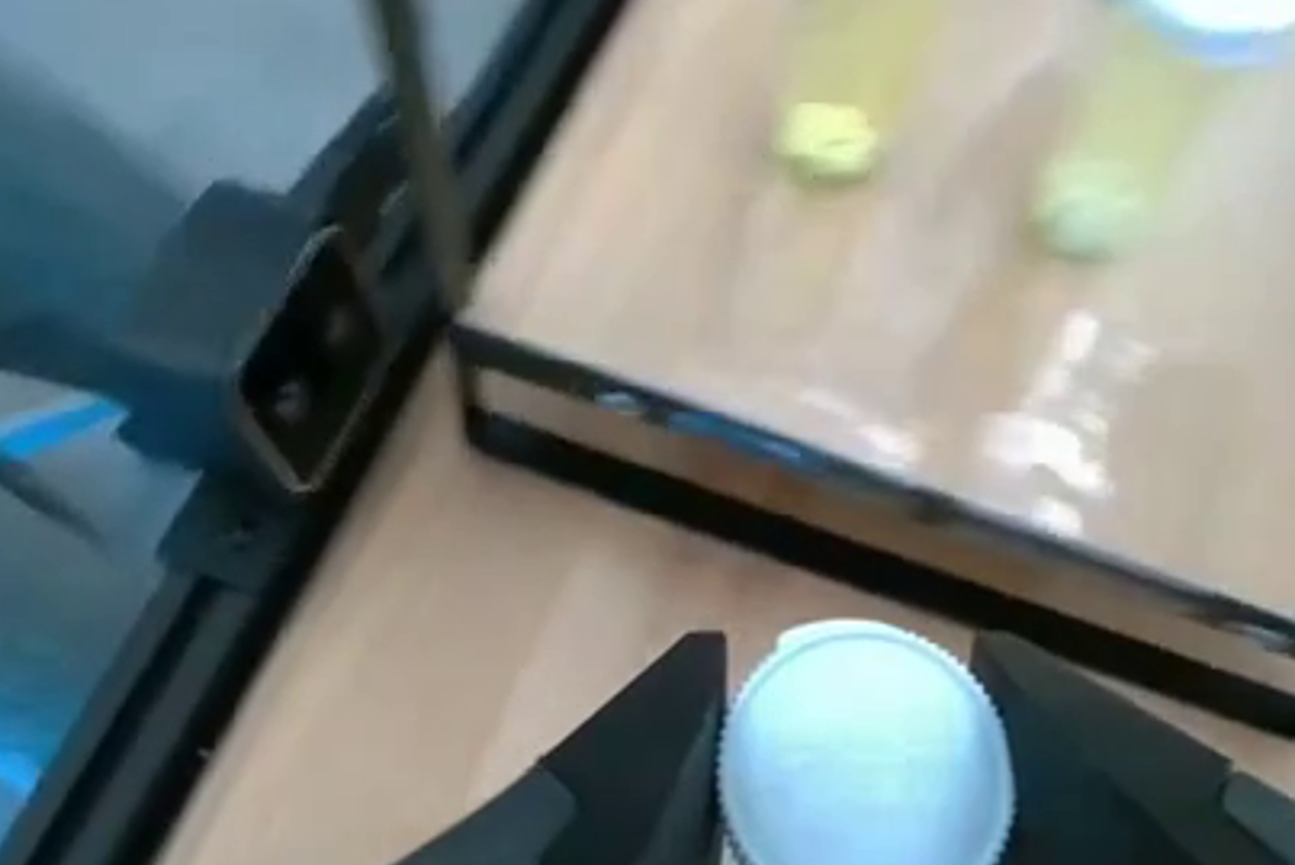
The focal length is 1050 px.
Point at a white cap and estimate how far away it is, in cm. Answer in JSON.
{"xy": [866, 766], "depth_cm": 8.9}
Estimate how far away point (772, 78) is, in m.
0.23
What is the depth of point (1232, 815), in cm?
7.1
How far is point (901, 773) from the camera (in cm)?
8.9
